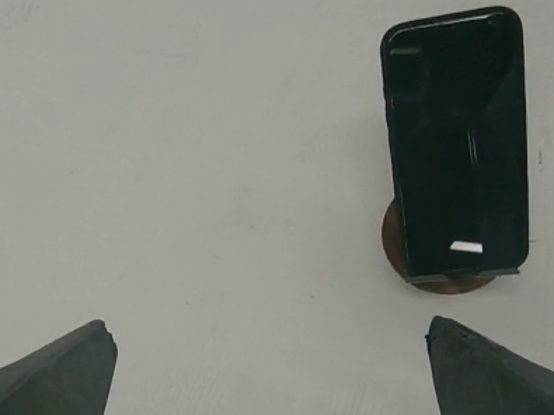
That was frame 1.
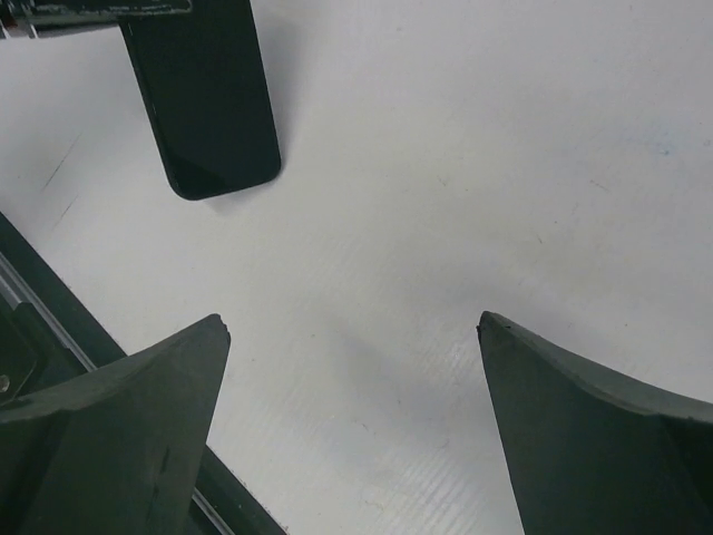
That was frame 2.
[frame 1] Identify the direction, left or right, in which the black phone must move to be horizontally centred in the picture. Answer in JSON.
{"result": "left"}
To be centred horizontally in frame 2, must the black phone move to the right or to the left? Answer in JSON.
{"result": "right"}
